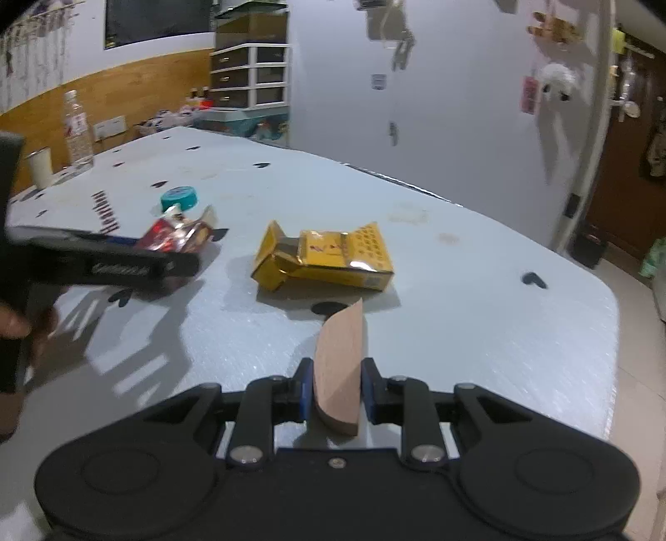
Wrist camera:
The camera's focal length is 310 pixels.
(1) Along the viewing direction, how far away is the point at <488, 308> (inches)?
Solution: 8.8
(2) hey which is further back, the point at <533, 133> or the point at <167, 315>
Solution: point at <533, 133>
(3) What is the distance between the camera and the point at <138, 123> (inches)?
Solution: 45.0
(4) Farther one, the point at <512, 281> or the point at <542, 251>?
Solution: point at <542, 251>
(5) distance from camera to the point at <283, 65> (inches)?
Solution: 41.3
